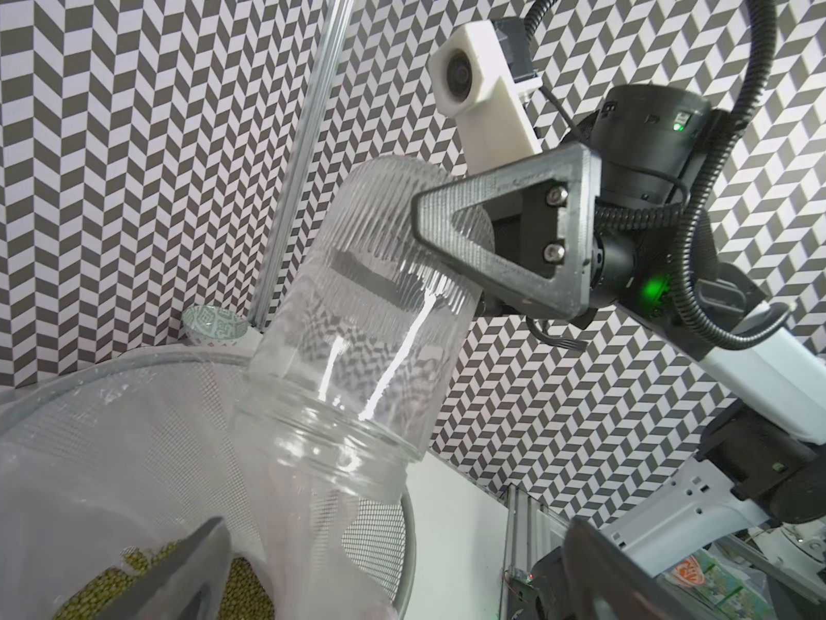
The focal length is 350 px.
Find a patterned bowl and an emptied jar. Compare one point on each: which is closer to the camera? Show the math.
Patterned bowl: at (214, 326), depth: about 68.7 cm
Emptied jar: at (376, 388), depth: about 13.1 cm
Comparison: 13.1 < 68.7
Closer: emptied jar
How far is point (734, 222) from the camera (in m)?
0.510
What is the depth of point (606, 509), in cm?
69.0
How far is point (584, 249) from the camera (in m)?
0.141
